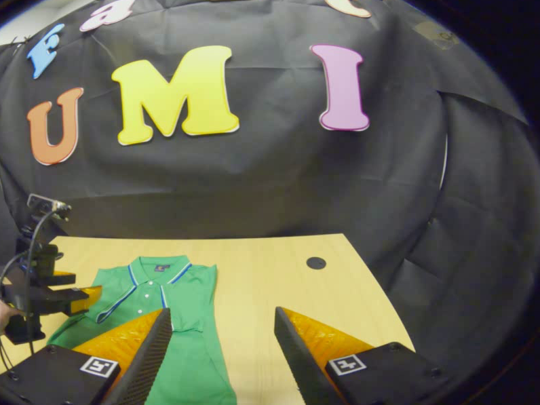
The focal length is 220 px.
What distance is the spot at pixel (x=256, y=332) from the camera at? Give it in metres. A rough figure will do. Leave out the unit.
0.34

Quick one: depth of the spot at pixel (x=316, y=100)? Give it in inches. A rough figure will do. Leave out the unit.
20

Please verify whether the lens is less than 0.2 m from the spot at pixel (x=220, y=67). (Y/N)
N.

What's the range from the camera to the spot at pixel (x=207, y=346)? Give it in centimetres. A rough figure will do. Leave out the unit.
29

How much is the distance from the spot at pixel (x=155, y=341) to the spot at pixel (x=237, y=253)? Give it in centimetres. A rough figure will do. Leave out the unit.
51

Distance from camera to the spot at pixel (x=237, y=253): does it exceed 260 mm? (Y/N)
Y.

